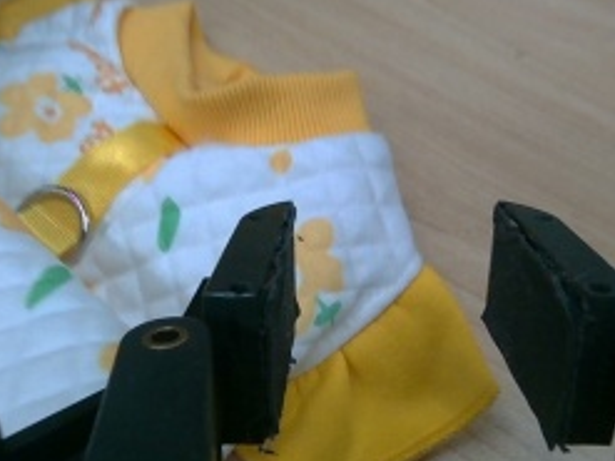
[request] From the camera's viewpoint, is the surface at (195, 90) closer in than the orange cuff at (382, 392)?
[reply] no
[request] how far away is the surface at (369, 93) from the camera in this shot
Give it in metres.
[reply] 0.191m
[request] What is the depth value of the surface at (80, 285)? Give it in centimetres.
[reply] 12.0cm
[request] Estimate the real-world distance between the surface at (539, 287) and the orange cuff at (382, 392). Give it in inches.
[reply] 2.3in
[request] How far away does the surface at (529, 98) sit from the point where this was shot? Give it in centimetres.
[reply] 18.0cm
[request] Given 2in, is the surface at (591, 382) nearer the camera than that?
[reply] no
